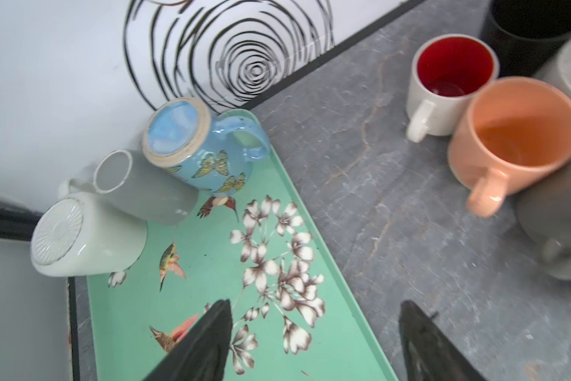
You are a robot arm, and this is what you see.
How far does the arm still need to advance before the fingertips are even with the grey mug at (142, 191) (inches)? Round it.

Approx. 8 in.

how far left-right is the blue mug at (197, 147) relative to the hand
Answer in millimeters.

122 mm to the left.

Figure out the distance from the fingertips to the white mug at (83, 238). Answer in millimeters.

Approx. 329 mm.

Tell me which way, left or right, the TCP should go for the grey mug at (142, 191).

Left.

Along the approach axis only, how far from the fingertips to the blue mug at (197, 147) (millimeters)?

Approx. 191 mm.

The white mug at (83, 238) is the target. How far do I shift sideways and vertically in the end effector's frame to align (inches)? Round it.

10 in to the left, 4 in down.

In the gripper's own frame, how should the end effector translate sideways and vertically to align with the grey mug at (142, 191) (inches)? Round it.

8 in to the left, 3 in down.

